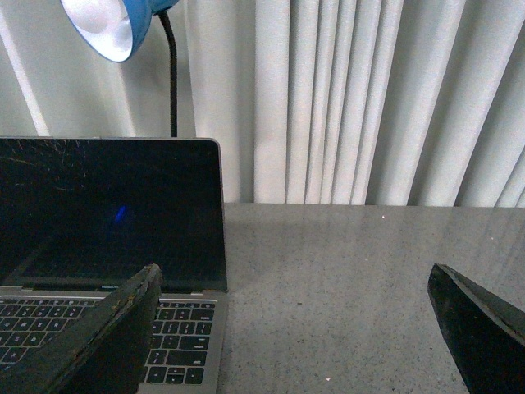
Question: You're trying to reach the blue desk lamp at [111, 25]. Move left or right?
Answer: Left

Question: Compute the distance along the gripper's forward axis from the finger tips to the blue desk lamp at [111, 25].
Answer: 33.1 centimetres

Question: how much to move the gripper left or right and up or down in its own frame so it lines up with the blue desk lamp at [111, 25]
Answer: Left: 17.7 centimetres / up: 5.8 centimetres

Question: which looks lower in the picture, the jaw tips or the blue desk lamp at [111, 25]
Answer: The jaw tips

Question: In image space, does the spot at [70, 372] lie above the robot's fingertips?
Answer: No

